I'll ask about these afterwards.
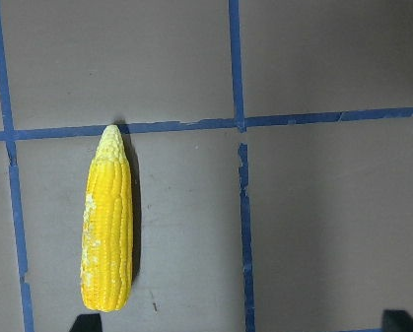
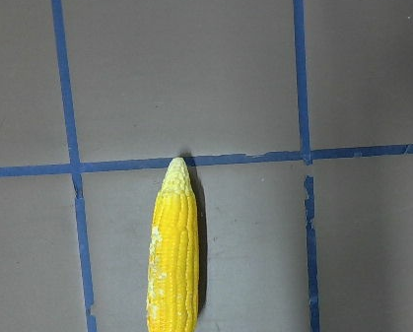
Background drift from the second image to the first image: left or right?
left
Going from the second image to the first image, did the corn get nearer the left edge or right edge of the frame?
left edge
